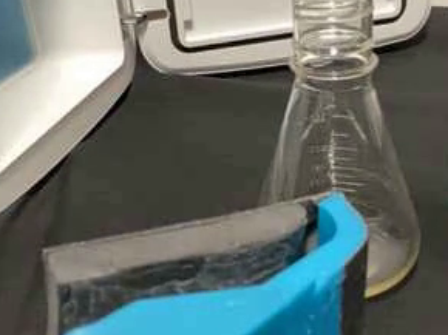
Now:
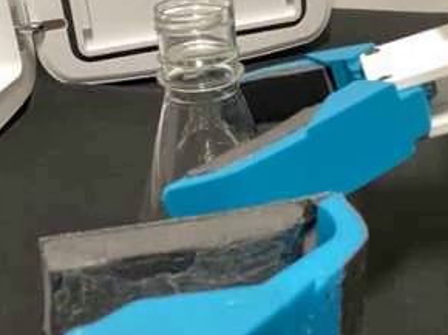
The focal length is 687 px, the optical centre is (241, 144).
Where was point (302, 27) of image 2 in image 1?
[401, 23]
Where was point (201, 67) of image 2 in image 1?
[333, 55]
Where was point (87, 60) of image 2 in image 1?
[186, 51]
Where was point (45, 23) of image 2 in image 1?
[148, 13]
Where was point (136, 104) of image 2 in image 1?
[236, 96]
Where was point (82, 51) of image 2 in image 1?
[182, 42]
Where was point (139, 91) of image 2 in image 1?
[238, 84]
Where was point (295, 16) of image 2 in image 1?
[395, 12]
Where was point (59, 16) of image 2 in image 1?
[162, 6]
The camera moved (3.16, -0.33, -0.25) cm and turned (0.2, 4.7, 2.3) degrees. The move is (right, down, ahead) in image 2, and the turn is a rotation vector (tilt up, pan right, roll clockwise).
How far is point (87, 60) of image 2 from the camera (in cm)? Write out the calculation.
Same point in image 1: (186, 51)
Lens distortion: small
With the camera's turn undone = (186, 51) rotated by (-0.2, -4.7, -2.3) degrees = (125, 56)
Shift in x = 125 − 87 = 38 px
Pixels from centre = 125 − 241 = -116 px
Depth = (focal length × move right − pixels from centre × move ahead) ÷ shift = (687 × 3.16 − (-116) × (-0.25)) ÷ 38 = (2170.92 − 29) ÷ 38 = 2141.92 ÷ 38 = 56.4 cm
